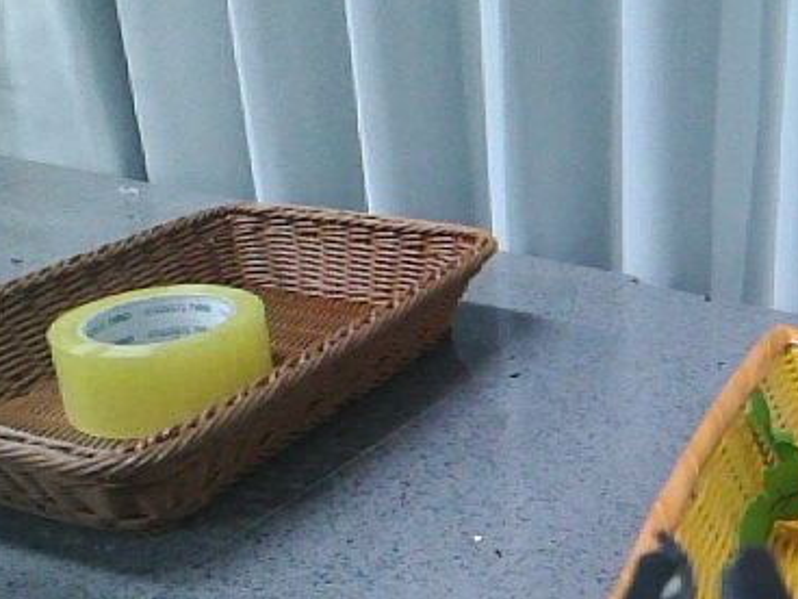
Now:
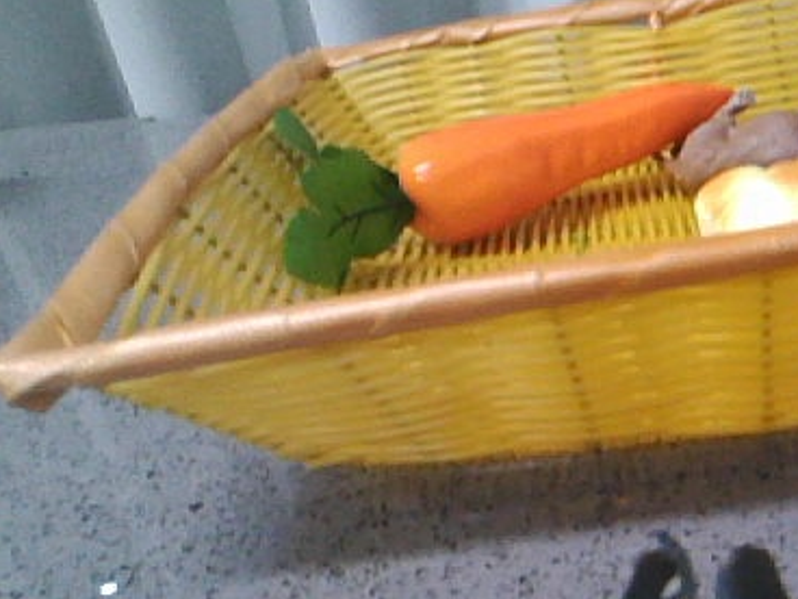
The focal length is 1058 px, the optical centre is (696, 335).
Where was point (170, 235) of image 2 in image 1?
[686, 516]
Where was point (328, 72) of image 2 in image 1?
[789, 348]
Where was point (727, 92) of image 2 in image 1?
out of view
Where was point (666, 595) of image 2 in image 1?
on the gripper
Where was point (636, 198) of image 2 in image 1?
out of view
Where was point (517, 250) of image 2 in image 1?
out of view
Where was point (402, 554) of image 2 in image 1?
out of view
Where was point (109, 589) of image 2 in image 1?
out of view
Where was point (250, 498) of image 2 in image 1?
out of view
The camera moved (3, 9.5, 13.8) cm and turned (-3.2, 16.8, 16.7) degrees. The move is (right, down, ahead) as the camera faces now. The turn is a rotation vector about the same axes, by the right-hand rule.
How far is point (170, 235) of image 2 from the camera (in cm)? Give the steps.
In image 1: (686, 516)
Lens distortion: small
Without the rotation = (686, 516) rotated by (3.2, -16.8, -16.7) degrees = (418, 503)
Disparity in y = 503 - 235 = 268 px
Pixels from centre = 503 - 335 = 168 px
Depth = (focal length · move down - pixels from centre · move ahead) / disparity = (1058 · 9.5 - 168 · 13.8) / 268 = (10051 - 2318.4) / 268 = 7732.6 / 268 = 28.9 cm
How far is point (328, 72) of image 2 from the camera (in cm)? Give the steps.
In image 1: (789, 348)
Lens distortion: small
Without the rotation = (789, 348) rotated by (3.2, -16.8, -16.7) degrees = (471, 307)
Disparity in y = 307 - 72 = 235 px
Pixels from centre = 307 - 335 = -28 px
Depth = (focal length · move down - pixels from centre · move ahead) / disparity = (1058 · 9.5 - (-28) · 13.8) / 235 = (10051 - (-386.4)) / 235 = 10437.4 / 235 = 44.4 cm
